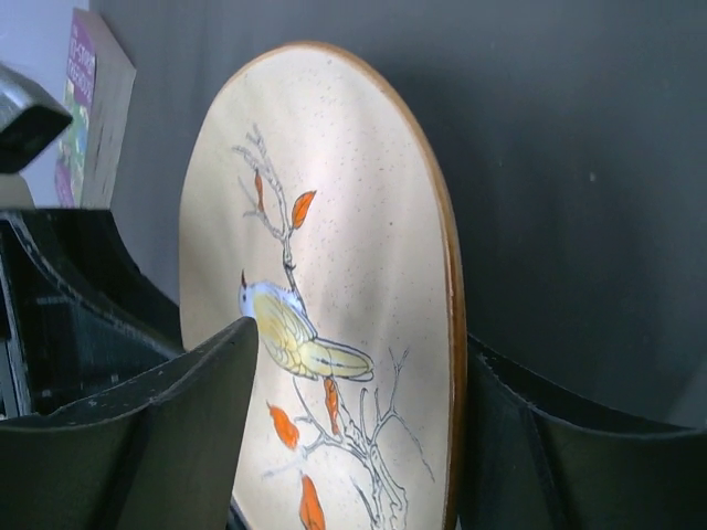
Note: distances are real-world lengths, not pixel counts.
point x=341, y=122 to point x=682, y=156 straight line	3.6 in
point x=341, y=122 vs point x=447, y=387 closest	point x=447, y=387
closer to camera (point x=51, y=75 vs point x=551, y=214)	point x=551, y=214
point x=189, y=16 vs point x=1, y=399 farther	point x=189, y=16
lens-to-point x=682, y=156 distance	4.0 in
